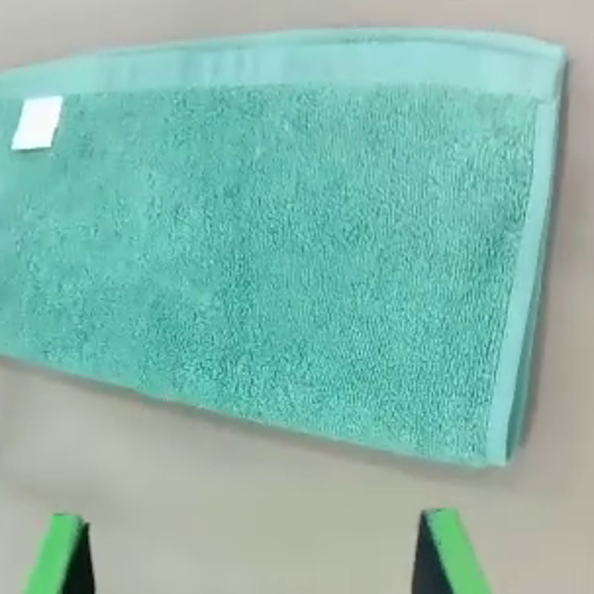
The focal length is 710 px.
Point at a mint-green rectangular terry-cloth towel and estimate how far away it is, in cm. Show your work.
Position in the image: (283, 230)
Opposite edges: (224, 415), (262, 37)
Apparent size = √((262 − 224)² + (415 − 37)²) = 380 px
Actual size ≈ 17.6 cm
Depth = focal length × actual size / apparent size = 710 × 17.6 / 380 = 32.9 cm
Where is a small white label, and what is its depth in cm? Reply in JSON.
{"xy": [38, 120], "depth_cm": 38.3}
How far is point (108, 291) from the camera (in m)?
0.351
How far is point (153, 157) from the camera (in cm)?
34.0
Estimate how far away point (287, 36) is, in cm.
29.9
